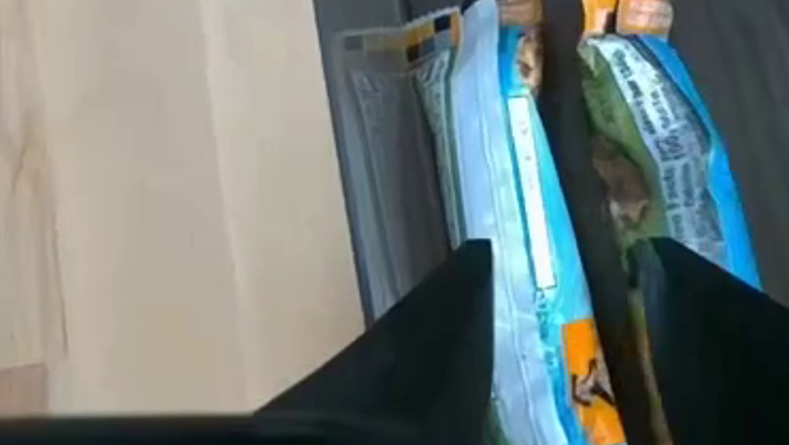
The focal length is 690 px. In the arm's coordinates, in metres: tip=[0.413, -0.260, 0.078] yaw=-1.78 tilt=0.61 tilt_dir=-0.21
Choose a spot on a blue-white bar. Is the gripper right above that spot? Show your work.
Blue-white bar: pixel (534, 380)
Where the gripper would land: (545, 282)
Error right in the image ≈ -0.003 m
Error up in the image ≈ -0.021 m
Image right, in the arm's axes = (cos(yaw), sin(yaw)) = (cos(-1.78), sin(-1.78)) = (-0.208, -0.978)
Image up, in the arm's axes = (-sin(yaw), cos(yaw)) = (0.978, -0.208)
Move = error right * image right + error up * image up = -0.003 * (-0.208, -0.978) + (-0.021) * (0.978, -0.208) = (-0.020, 0.007) m
Target = tip + move = (0.413, -0.260) + (-0.020, 0.007) = (0.393, -0.253) m
Length of the move = sqrt((-0.020)^2 + 0.007^2) = 0.021 m
Lined up (within 0.02 m)? 0.021 >= 0.02, so no
